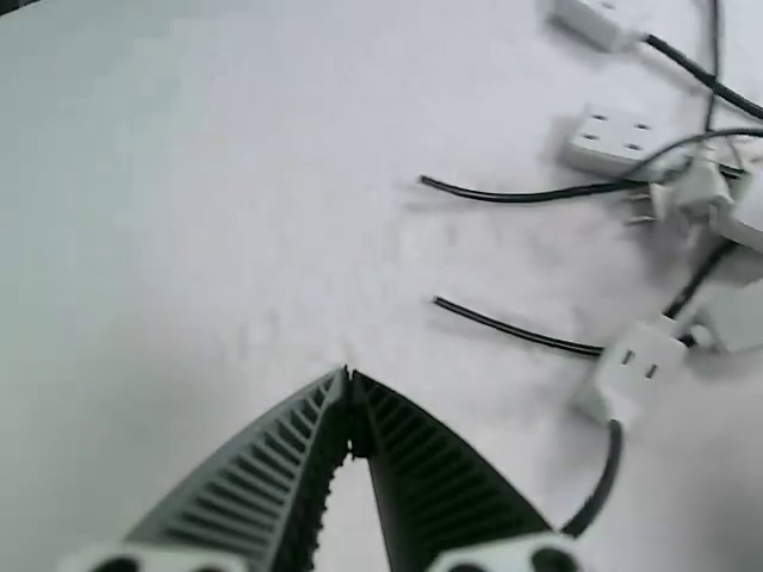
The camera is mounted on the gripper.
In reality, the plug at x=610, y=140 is 4 cm wide.
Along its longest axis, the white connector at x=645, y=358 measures 6 cm.
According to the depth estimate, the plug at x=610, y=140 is 27 cm from the camera.
